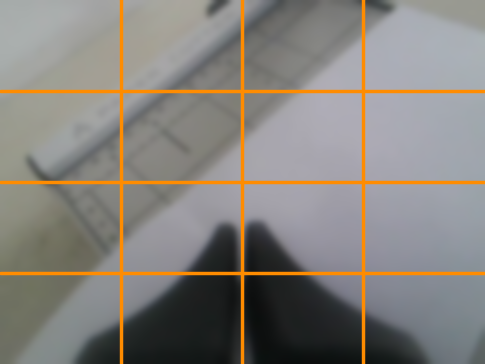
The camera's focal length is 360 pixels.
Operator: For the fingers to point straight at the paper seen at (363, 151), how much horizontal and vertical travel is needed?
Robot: 5 cm right and 2 cm up
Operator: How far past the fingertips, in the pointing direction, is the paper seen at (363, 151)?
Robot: Roughly 3 cm
